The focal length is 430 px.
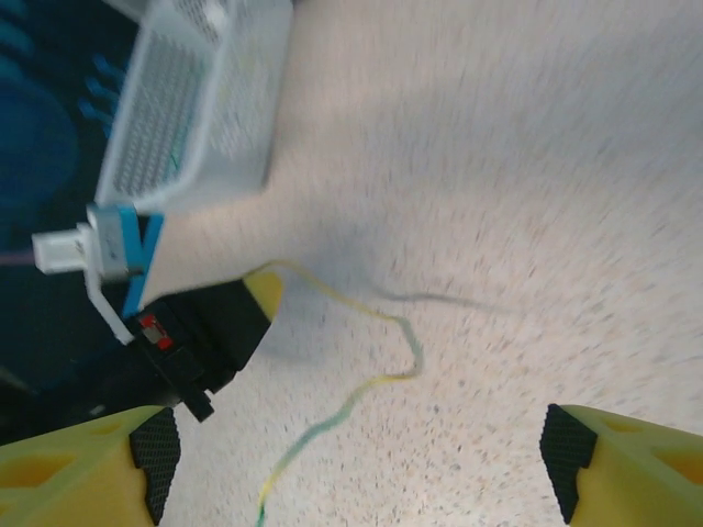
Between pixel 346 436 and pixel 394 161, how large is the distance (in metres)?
0.237

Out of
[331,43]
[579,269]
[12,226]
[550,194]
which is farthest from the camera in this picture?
[12,226]

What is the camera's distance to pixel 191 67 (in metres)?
0.669

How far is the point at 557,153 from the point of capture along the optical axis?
0.951 ft

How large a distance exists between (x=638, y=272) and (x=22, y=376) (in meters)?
0.761

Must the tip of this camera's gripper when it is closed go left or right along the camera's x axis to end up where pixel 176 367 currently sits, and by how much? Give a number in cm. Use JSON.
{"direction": "left", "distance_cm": 9.6}

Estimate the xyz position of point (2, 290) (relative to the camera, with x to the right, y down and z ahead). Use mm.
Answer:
(-488, 31, 593)

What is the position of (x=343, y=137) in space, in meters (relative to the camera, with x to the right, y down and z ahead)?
(-0.010, -0.133, 0.438)

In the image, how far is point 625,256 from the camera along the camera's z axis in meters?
0.248

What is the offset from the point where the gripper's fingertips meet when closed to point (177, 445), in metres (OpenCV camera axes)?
(-0.041, 0.006, 0.004)

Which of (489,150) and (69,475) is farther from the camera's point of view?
(489,150)

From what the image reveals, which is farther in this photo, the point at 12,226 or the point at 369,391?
the point at 12,226

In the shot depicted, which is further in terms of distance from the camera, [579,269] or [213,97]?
[213,97]

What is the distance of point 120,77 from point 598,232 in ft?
2.362

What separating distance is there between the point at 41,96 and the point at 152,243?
0.252 meters

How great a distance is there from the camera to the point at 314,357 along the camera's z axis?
0.388 m

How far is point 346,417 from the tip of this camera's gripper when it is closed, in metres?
0.270

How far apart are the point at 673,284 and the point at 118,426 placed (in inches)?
10.43

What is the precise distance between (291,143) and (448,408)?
0.343m

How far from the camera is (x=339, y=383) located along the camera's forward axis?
1.187 feet

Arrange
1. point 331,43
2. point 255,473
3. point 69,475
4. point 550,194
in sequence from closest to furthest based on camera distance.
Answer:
point 69,475 → point 550,194 → point 255,473 → point 331,43

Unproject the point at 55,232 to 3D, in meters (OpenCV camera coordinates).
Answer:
(-0.441, -0.053, 0.631)

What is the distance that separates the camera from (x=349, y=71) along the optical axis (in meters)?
0.459

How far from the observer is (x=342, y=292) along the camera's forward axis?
386mm

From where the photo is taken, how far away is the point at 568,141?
28.7 centimetres

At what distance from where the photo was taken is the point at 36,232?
2.017 feet

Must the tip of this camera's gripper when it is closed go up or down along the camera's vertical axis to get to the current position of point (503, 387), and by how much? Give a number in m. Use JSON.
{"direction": "down", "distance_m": 0.042}
